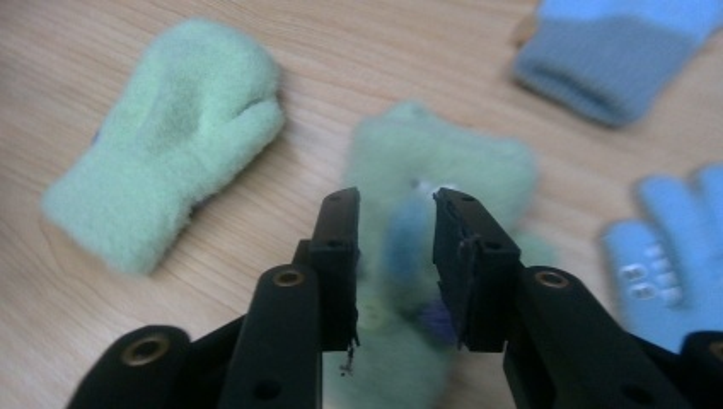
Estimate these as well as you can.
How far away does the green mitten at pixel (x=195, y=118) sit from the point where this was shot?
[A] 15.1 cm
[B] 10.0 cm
A
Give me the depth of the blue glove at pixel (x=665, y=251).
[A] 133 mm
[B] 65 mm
A
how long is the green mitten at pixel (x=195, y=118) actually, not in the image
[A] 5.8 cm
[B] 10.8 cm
B
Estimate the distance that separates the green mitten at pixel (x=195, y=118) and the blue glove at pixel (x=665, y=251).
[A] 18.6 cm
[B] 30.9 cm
A
